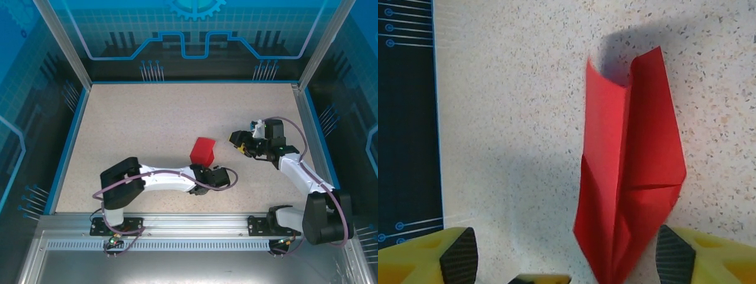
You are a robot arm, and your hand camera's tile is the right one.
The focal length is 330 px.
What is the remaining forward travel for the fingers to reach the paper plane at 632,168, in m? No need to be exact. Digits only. 0.14
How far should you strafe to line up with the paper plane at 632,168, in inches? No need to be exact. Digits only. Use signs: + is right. +2
